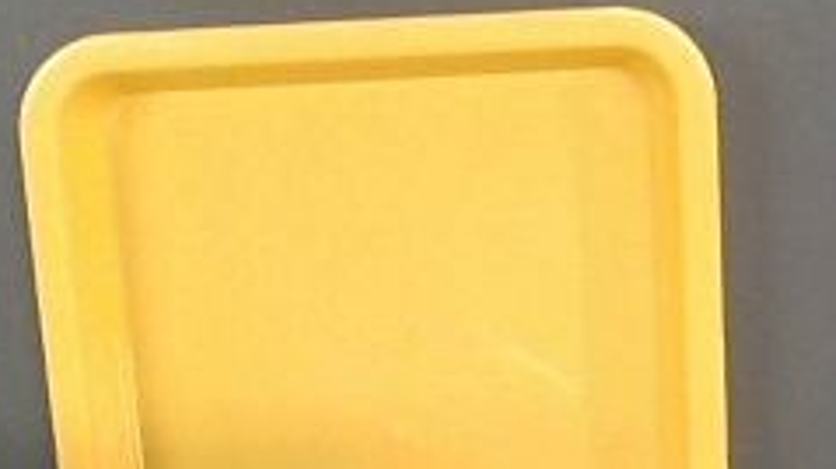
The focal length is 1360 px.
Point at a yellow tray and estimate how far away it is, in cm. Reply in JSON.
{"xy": [379, 418], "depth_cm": 56.0}
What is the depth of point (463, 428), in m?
0.560
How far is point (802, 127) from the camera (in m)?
0.536
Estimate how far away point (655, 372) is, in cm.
55.2
